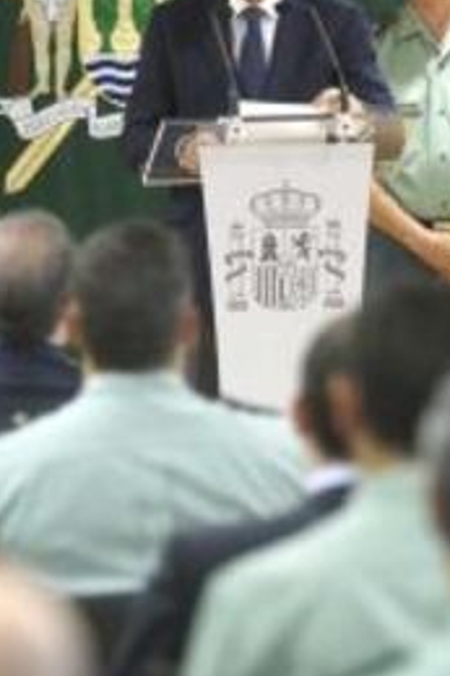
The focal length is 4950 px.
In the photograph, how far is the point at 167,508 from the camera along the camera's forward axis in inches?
257

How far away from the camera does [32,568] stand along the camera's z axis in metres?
6.50

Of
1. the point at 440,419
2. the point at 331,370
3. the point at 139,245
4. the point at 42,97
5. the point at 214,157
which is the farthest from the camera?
the point at 42,97

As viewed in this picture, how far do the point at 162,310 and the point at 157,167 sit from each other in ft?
13.1

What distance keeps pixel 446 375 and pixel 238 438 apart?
1301 mm

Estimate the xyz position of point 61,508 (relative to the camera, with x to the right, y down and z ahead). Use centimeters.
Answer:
(-21, 22, 648)

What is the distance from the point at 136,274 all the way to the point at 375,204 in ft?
17.1

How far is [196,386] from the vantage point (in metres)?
11.0

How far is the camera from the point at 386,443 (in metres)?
5.38

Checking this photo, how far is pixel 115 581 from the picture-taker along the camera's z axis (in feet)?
21.2

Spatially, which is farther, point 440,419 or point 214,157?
point 214,157

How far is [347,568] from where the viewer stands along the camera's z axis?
476 cm

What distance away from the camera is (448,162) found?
12.1m

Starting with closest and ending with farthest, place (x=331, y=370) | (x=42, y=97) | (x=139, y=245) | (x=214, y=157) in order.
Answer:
1. (x=331, y=370)
2. (x=139, y=245)
3. (x=214, y=157)
4. (x=42, y=97)

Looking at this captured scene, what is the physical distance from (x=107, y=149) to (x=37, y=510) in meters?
7.68

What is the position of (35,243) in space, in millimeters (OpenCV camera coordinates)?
(-294, -147, 7671)

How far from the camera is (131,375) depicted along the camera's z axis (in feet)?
22.1

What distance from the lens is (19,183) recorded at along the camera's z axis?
14128 mm

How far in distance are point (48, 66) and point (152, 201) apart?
1.65ft

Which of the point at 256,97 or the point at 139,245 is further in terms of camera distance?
the point at 256,97

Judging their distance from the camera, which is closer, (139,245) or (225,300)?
(139,245)

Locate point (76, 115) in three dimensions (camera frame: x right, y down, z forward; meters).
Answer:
(-0.42, -0.63, 14.11)

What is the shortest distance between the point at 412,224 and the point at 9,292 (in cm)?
445
